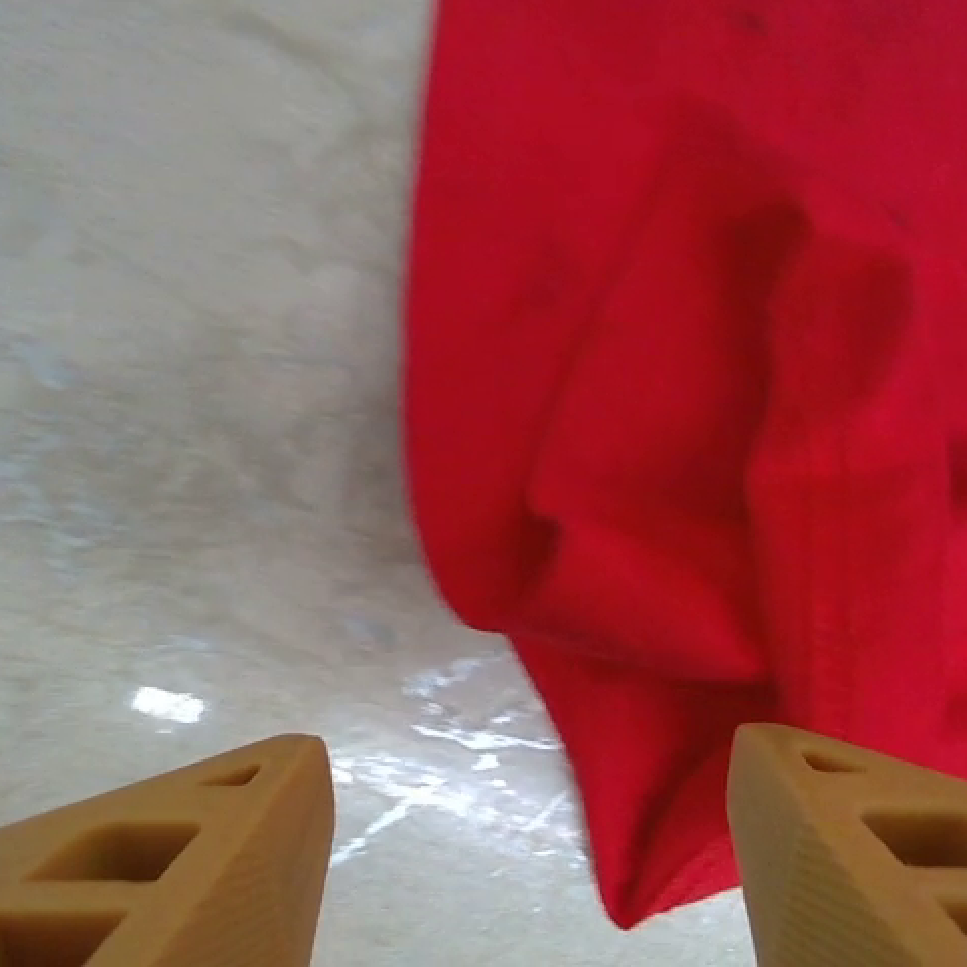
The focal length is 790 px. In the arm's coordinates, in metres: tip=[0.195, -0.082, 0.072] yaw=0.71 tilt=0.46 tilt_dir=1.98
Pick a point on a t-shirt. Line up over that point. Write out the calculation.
T-shirt: at (687, 808)
Where the gripper would land: (480, 649)
Offset right in the picture ≈ 0.039 m
Offset up in the picture ≈ -0.030 m
Picture right, in the arm's axes = (cos(yaw), sin(yaw)) = (cos(0.71), sin(0.71)) = (0.758, 0.652)
Picture up, in the arm's axes = (-sin(yaw), cos(yaw)) = (-0.652, 0.758)
Move = offset right × picture right + offset up × picture up = 0.039 × (0.758, 0.652) + (-0.030) × (-0.652, 0.758) = (0.049, 0.003) m
Target = tip + move = (0.195, -0.082) + (0.049, 0.003) = (0.244, -0.079) m
Length of the move = √(0.049² + 0.003²) = 0.049 m
Lined up before the move (within 0.02 m)? 0.049 ≥ 0.02, so no
